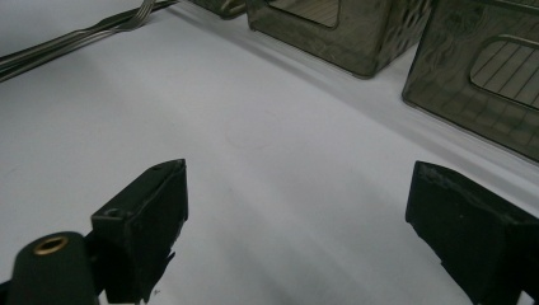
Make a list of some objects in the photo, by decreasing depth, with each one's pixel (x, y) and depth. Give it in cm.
metal fork: [18, 57]; 27.3 cm
gray translucent plastic basket: [476, 65]; 21.3 cm
gray translucent plastic basket: [360, 37]; 20.5 cm

